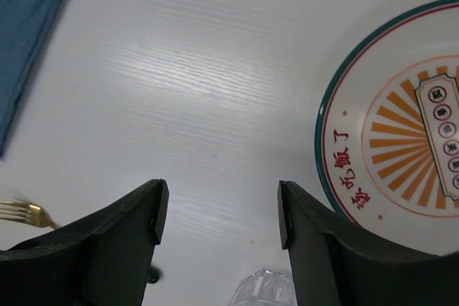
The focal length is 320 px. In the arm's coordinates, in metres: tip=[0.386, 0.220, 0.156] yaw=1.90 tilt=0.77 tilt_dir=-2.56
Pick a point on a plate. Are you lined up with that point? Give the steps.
Plate: pixel (402, 138)
Going straight down, the gripper lands at: (265, 149)
Error right in the image ≈ 0.109 m
Error up in the image ≈ 0.012 m
Image right, in the arm's axes = (cos(yaw), sin(yaw)) = (cos(1.90), sin(1.90)) = (-0.323, 0.946)
Image up, in the arm's axes = (-sin(yaw), cos(yaw)) = (-0.946, -0.323)
Move = error right × image right + error up × image up = 0.109 × (-0.323, 0.946) + 0.012 × (-0.946, -0.323) = (-0.047, 0.099) m
New position = tip + move = (0.386, 0.220) + (-0.047, 0.099) = (0.339, 0.319) m
Length of the move = √((-0.047)² + 0.099²) = 0.110 m
Lined up (within 0.02 m)? 0.110 ≥ 0.02, so no
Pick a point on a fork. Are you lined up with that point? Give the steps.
Fork: pixel (28, 214)
Going straight down, the gripper lands at: (265, 149)
Error right in the image ≈ -0.257 m
Error up in the image ≈ -0.078 m
Image right, in the arm's axes = (cos(yaw), sin(yaw)) = (cos(1.90), sin(1.90)) = (-0.323, 0.946)
Image up, in the arm's axes = (-sin(yaw), cos(yaw)) = (-0.946, -0.323)
Move = error right × image right + error up × image up = -0.257 × (-0.323, 0.946) + (-0.078) × (-0.946, -0.323) = (0.157, -0.218) m
New position = tip + move = (0.386, 0.220) + (0.157, -0.218) = (0.543, 0.002) m
Length of the move = √(0.157² + (-0.218)²) = 0.269 m
Lined up (within 0.02 m)? 0.269 ≥ 0.02, so no
